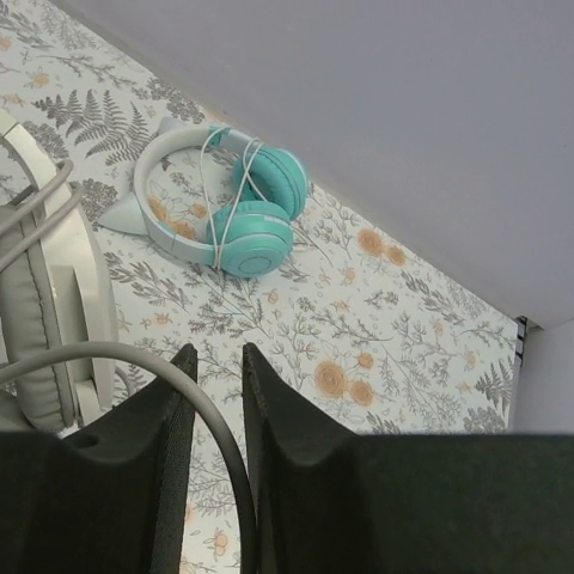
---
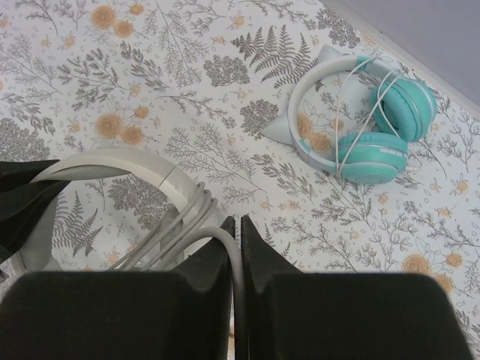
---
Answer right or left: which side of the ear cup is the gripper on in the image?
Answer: left
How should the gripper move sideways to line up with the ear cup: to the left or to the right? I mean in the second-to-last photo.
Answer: left
